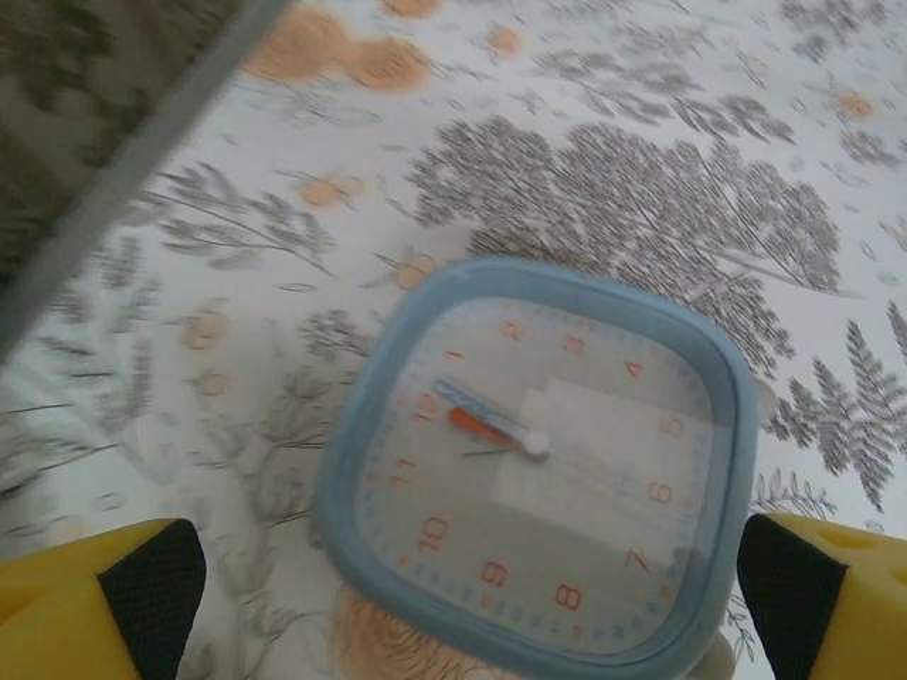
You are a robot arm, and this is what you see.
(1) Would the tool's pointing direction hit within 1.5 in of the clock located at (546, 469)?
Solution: Yep.
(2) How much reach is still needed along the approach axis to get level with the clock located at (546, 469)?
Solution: The clock located at (546, 469) is 3.3 cm ahead.
